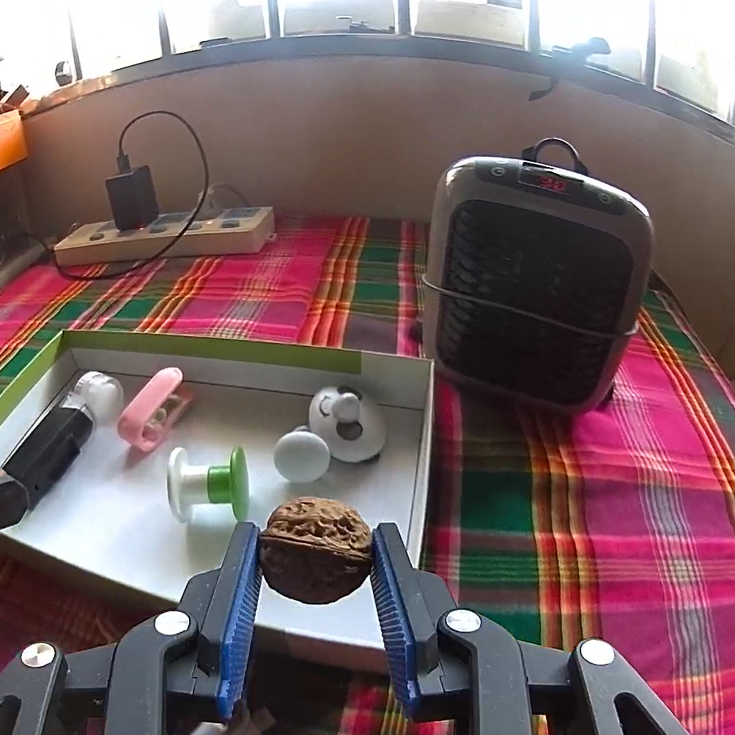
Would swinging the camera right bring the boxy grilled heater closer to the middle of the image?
Yes
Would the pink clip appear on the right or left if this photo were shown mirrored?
Right
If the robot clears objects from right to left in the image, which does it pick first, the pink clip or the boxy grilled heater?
The boxy grilled heater
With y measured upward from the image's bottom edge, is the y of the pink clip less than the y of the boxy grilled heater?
Yes
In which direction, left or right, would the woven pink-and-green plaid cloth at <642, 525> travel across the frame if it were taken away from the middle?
Right
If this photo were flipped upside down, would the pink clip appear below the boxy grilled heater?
No
